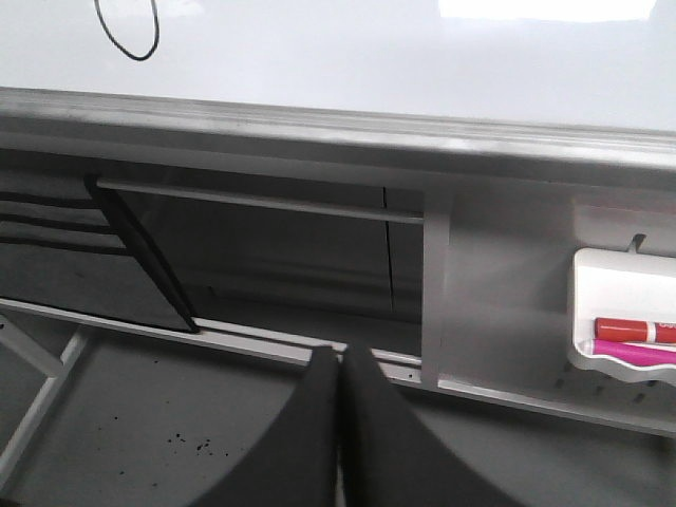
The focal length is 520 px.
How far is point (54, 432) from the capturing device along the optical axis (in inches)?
42.32

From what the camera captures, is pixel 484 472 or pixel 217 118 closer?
pixel 217 118

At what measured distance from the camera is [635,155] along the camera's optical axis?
0.858 ft

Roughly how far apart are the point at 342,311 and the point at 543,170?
842 millimetres

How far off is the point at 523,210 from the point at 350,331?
0.78m

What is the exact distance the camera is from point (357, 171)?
33.4 cm

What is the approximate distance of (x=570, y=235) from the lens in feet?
1.22

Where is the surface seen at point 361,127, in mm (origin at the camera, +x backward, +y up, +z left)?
(-295, 66, -11)

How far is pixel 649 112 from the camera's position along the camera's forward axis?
25.4cm

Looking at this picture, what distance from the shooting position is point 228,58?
0.997 feet

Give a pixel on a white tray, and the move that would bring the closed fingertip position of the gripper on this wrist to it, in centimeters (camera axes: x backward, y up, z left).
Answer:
[625,287], offset (-25.3, 0.0, -20.1)

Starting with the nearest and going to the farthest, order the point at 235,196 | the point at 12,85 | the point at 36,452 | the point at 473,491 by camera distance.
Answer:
1. the point at 473,491
2. the point at 12,85
3. the point at 235,196
4. the point at 36,452

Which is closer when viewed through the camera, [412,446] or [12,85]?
[412,446]

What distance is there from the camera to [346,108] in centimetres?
29.6

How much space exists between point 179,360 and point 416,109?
99.9 cm

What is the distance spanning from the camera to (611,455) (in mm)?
931

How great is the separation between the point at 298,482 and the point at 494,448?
1005 mm

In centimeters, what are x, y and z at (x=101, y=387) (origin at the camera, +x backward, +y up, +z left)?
(-112.5, -31.2, 51.8)
